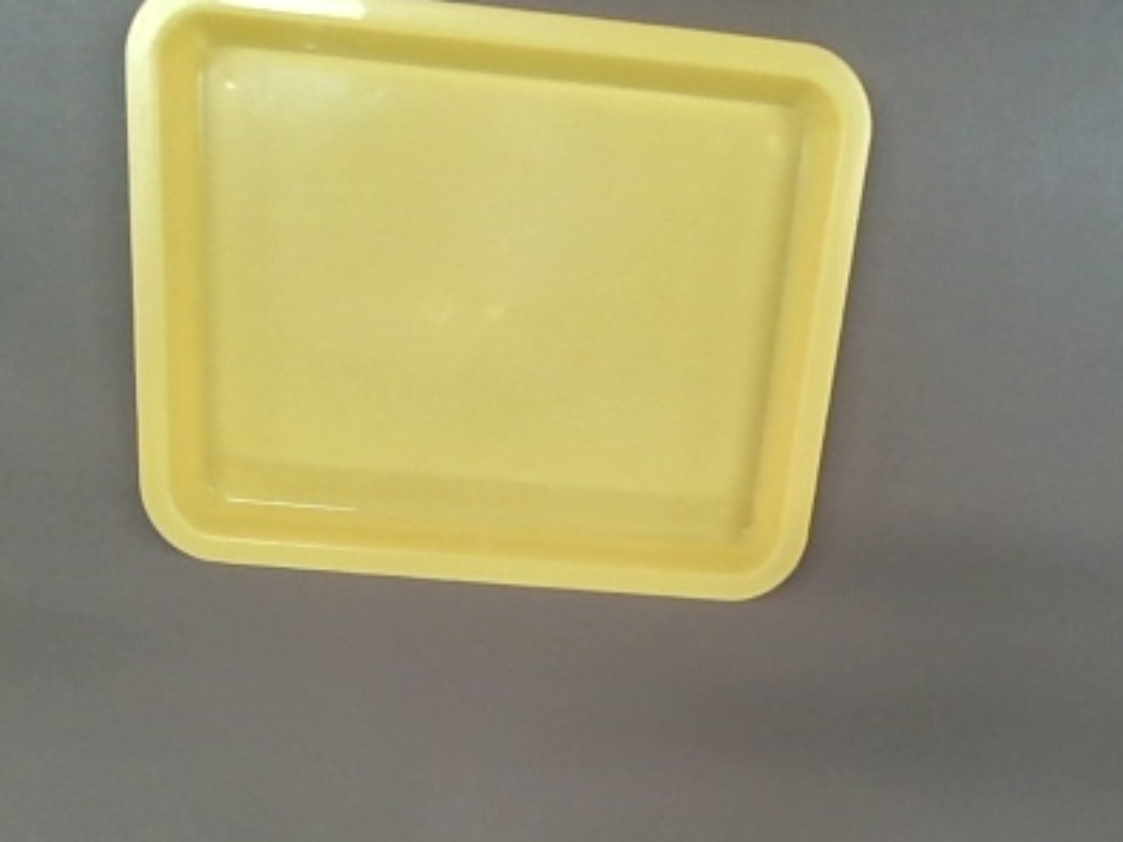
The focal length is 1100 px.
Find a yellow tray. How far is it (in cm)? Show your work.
Pixel: (497, 287)
Edge pixels: (132, 262), (841, 326)
Apparent size = sqrt((841 - 132)**2 + (326 - 262)**2) = 712 px
Real size ~ 33.4 cm
Depth = focal length * real size / apparent size = 1100 * 33.4 / 712 = 51.6 cm
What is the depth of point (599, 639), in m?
0.602
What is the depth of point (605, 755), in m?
0.624
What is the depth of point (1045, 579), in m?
0.602
